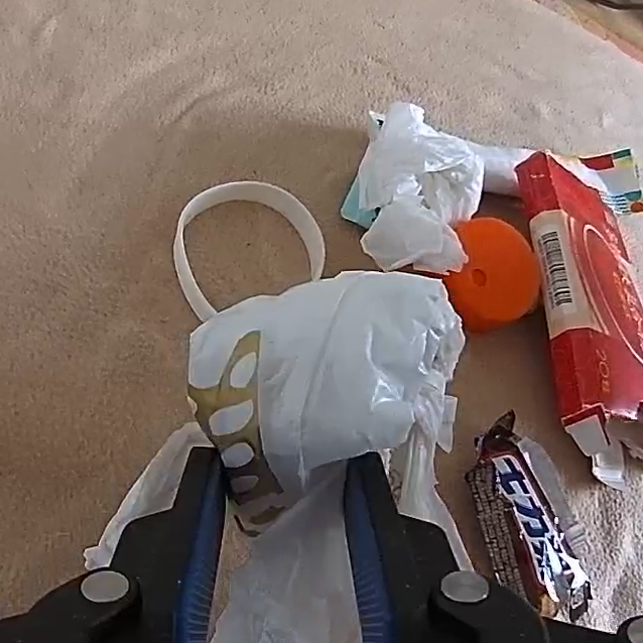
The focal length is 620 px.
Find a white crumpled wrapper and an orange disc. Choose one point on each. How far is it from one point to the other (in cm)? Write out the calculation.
White crumpled wrapper: pixel (415, 196), depth ≈ 23.3 cm
Orange disc: pixel (496, 276), depth ≈ 23.5 cm
Gap in the image plane ≈ 4.5 cm
Depth gap = 23.5 − 23.3 = 0.2 cm
Straight-line distance = √(gap in the image plane² + depth gap²) = √(4.5² + 0.2²) = 4.5 cm
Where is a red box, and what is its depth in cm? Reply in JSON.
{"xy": [592, 322], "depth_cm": 22.9}
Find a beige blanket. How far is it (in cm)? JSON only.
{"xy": [37, 241], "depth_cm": 21.0}
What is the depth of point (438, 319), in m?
0.119
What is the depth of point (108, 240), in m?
0.220
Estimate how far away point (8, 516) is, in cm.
16.3
